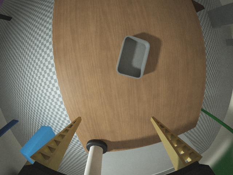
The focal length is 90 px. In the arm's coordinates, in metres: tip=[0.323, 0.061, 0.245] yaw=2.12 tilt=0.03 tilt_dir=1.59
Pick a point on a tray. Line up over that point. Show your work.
Tray: at (132, 57)
Going straight down, the gripper lands at: (114, 88)
Error right in the picture ~ 0.052 m
Error up in the picture ~ 0.090 m
Picture right, in the arm's axes = (cos(yaw), sin(yaw)) = (cos(2.12), sin(2.12)) = (-0.522, 0.853)
Picture up, in the arm's axes = (-sin(yaw), cos(yaw)) = (-0.853, -0.522)
Move = error right * picture right + error up * picture up = 0.052 * (-0.522, 0.853) + 0.090 * (-0.853, -0.522) = (-0.104, -0.003) m
New position = tip + move = (0.323, 0.061) + (-0.104, -0.003) = (0.219, 0.058) m
Distance to move = sqrt((-0.104)**2 + (-0.003)**2) = 0.104 m
Lined up already (within 0.02 m)? 0.104 >= 0.02, so no
